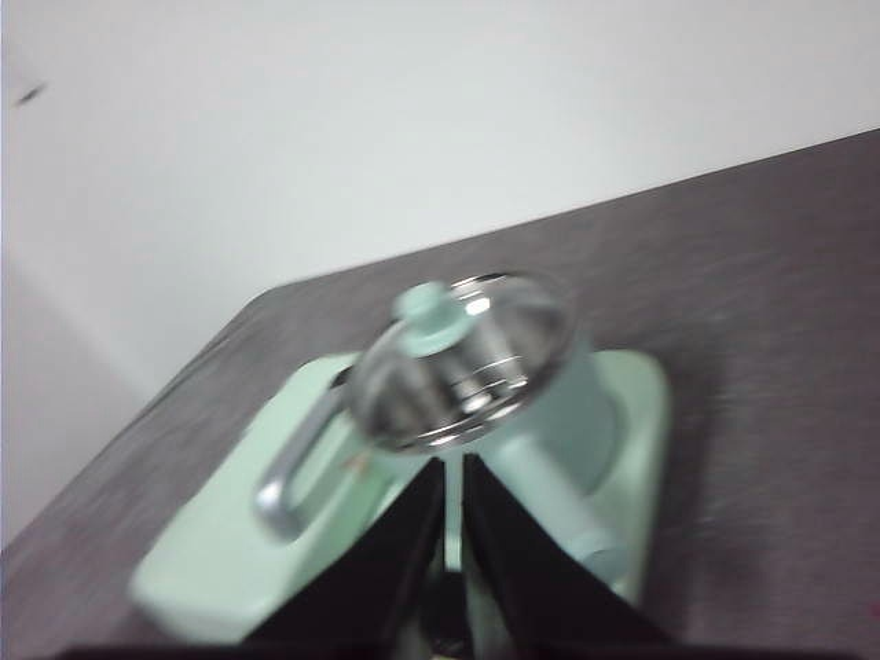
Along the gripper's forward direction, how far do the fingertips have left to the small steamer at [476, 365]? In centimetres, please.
26.3
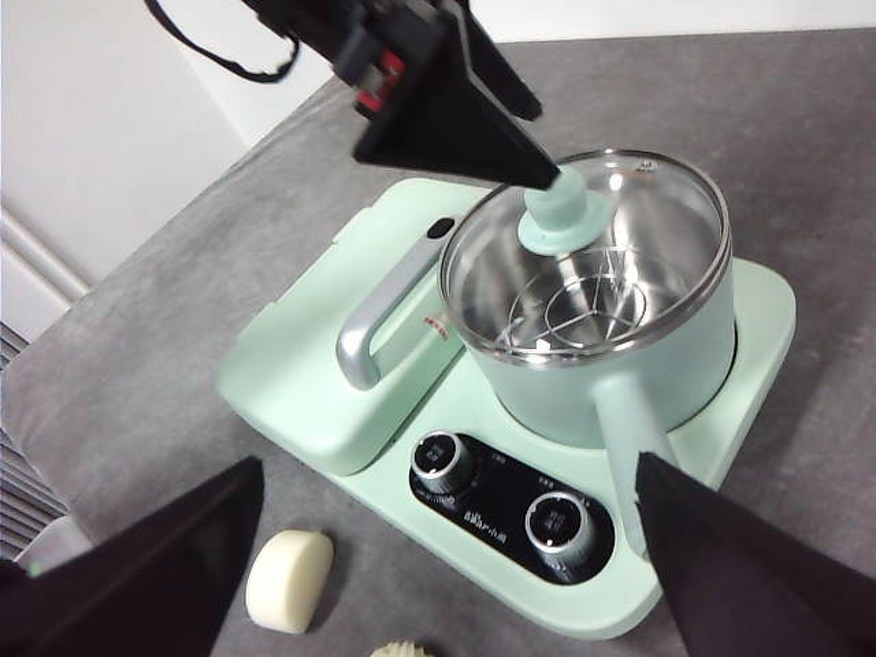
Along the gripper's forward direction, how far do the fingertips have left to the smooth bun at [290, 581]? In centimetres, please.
20.6
